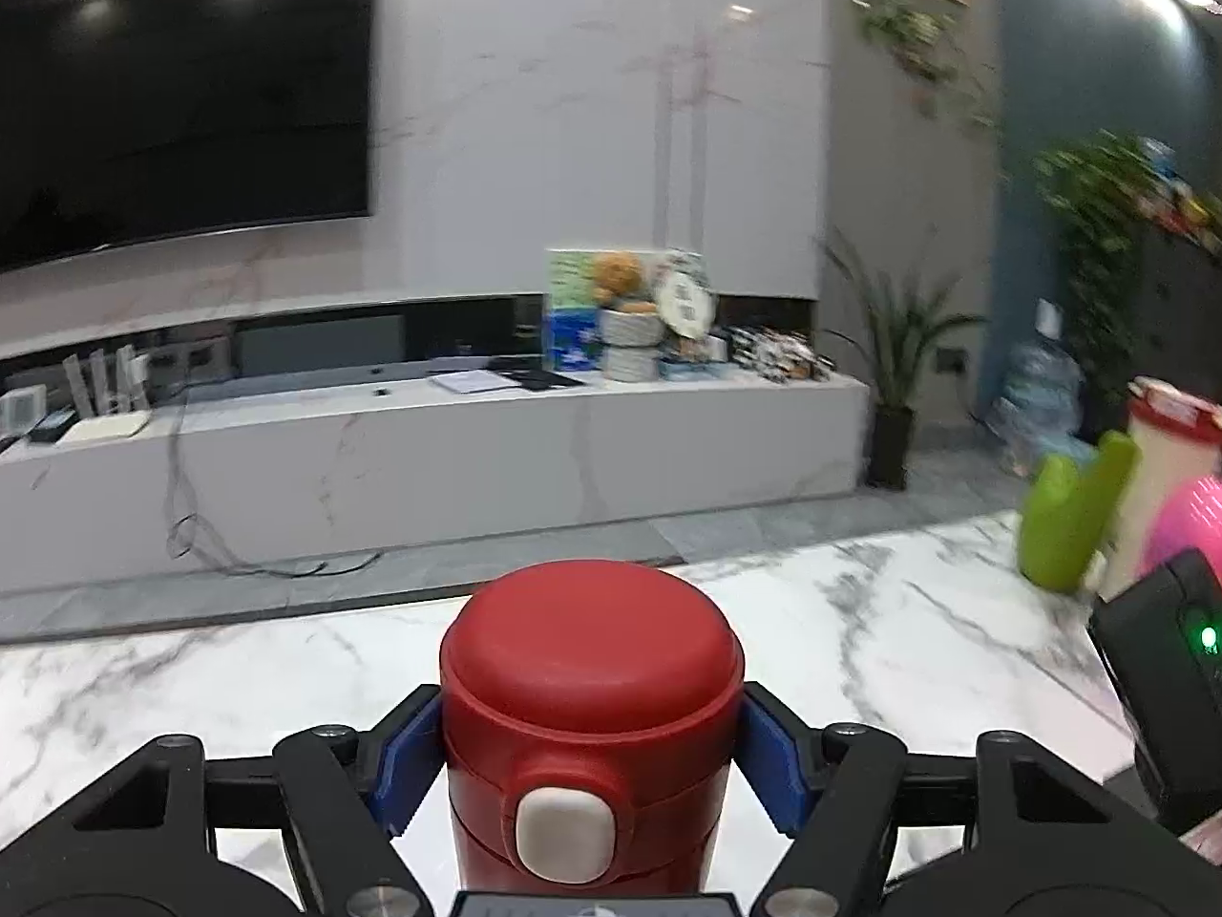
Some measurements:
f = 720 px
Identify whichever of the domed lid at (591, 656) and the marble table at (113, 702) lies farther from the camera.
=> The marble table.
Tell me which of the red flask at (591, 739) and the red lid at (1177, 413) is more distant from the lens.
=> The red lid.
